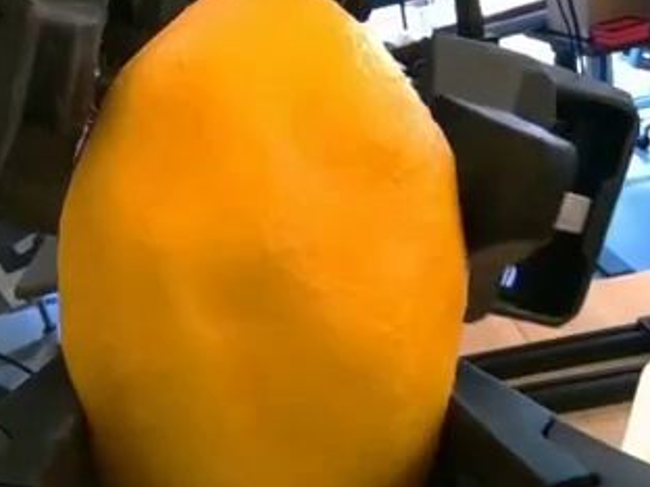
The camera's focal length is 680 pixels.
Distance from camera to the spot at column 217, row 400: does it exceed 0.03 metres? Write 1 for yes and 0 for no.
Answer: 1
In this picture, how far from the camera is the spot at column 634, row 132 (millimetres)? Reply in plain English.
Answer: The camera is separated from the spot at column 634, row 132 by 175 millimetres.
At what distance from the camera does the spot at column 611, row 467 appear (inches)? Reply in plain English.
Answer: Looking through the camera, the spot at column 611, row 467 is about 2.8 inches away.
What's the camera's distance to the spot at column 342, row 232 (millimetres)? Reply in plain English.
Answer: The depth of the spot at column 342, row 232 is 69 millimetres.
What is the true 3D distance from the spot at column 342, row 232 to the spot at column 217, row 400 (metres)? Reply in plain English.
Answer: Measured in 3D, the distance from the spot at column 342, row 232 to the spot at column 217, row 400 is 0.021 metres.
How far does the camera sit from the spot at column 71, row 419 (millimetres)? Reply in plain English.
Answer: Along the camera's viewing axis, the spot at column 71, row 419 is 71 millimetres out.
